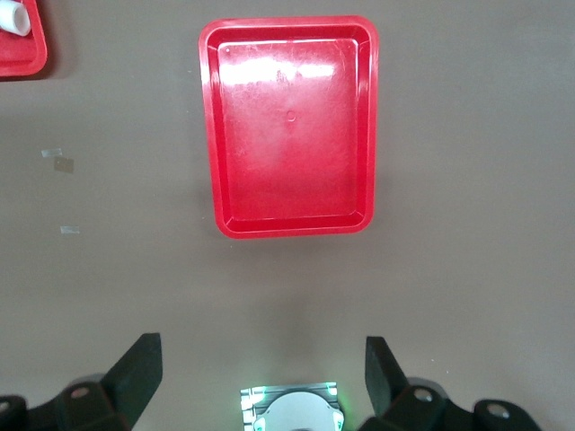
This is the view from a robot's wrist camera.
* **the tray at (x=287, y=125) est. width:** 26.3 centimeters
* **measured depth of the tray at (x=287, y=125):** 56.3 centimeters
